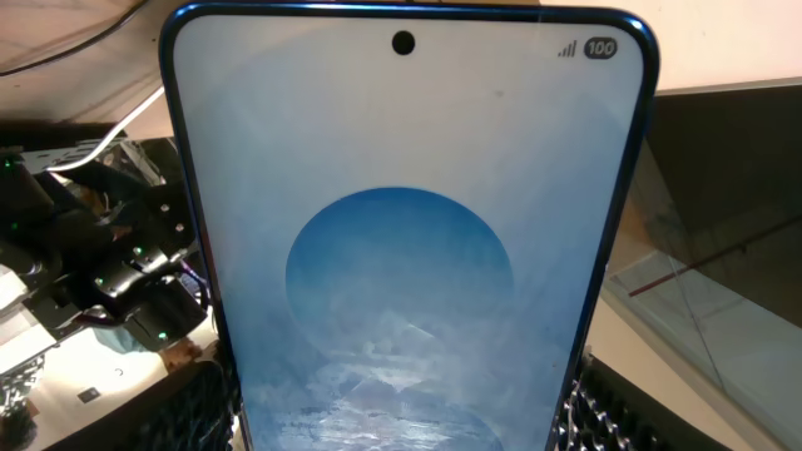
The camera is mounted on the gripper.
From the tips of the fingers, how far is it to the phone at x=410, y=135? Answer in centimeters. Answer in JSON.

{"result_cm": 5.6}

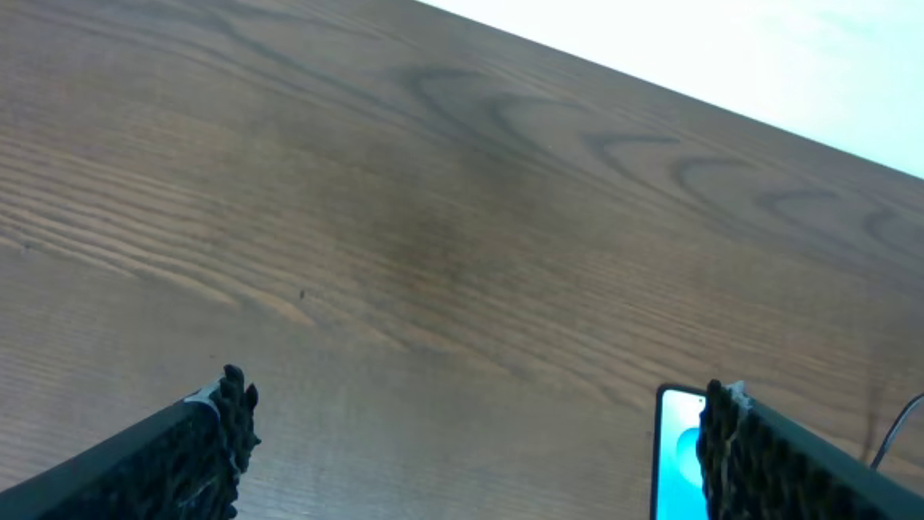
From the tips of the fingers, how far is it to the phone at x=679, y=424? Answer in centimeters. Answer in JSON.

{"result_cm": 39.8}

